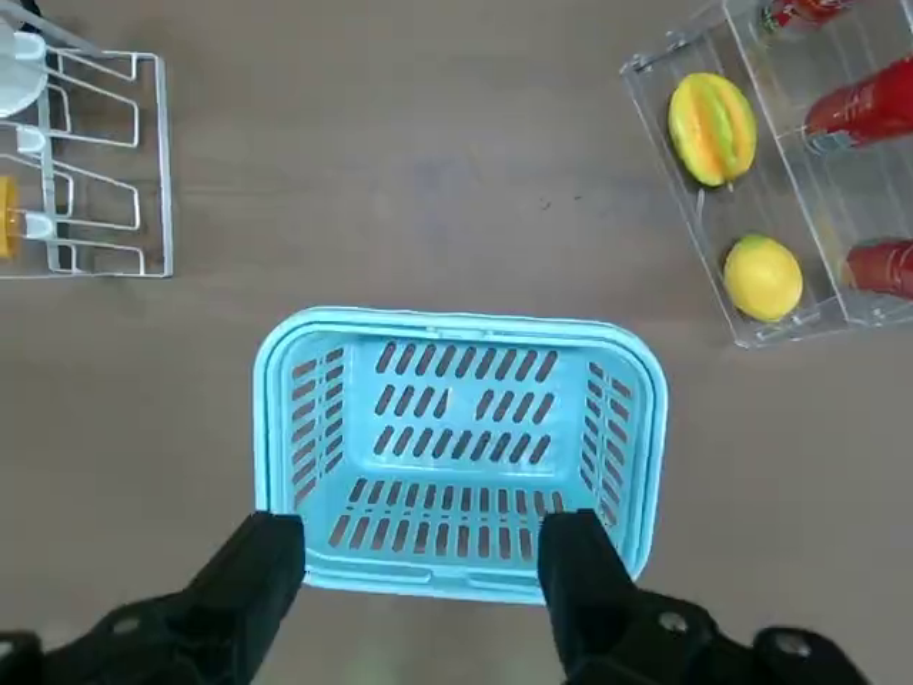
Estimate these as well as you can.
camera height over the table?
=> The camera is at 23 inches.
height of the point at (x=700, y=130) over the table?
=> It's 2 inches up.
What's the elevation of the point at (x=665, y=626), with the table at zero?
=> Its height is 20 inches.
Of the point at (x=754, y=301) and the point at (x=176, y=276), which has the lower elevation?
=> It's the point at (x=176, y=276).
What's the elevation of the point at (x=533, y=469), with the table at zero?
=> Its height is 0 inches.
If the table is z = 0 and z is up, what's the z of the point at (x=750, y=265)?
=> Its height is 2 inches.
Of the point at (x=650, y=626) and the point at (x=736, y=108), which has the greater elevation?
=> The point at (x=650, y=626) is higher.
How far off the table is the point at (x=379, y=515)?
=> It's 4 inches up.
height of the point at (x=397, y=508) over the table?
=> Its height is 3 inches.
